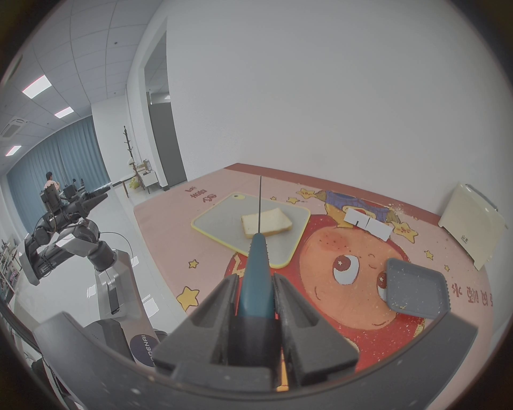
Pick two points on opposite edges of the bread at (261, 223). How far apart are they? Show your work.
Actual size ≈ 10.4 cm
Opposite edges: (243, 228), (288, 218)
Apparent size = √((288 − 243)² + (228 − 218)²) = 46 px
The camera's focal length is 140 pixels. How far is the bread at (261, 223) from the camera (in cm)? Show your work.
Distance from the camera = focal length × actual size / apparent size = 140 × 10.4 / 46 = 31.7 cm
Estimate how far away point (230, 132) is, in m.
0.729
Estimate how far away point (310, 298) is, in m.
0.169
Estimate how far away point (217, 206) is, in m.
0.393
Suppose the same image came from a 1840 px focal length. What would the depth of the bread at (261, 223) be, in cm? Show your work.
Distance from the camera = focal length × actual size / apparent size = 1840 × 10.4 / 46 = 416.0 cm
